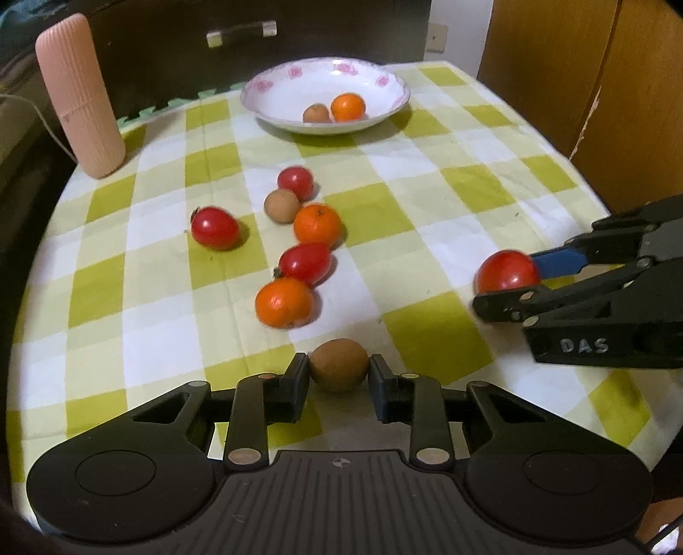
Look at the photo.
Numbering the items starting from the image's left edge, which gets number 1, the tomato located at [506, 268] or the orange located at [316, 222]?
the orange

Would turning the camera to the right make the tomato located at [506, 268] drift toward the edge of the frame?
no

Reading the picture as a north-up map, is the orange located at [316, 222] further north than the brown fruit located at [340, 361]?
yes

